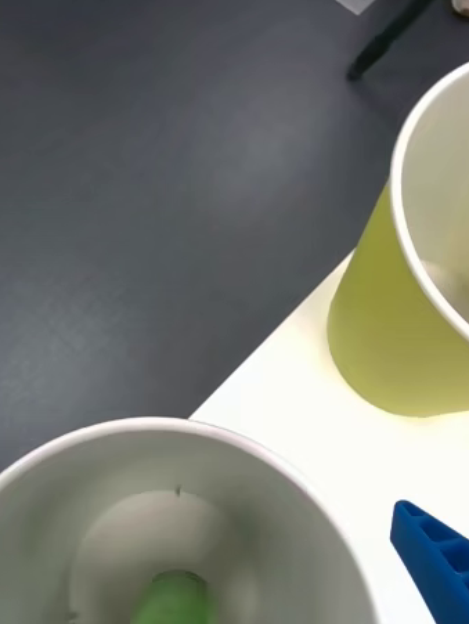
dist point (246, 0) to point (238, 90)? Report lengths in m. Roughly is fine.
0.3 metres

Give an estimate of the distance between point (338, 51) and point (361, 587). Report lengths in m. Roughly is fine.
1.6 metres

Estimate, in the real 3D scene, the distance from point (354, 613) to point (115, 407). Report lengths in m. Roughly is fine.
1.0 metres

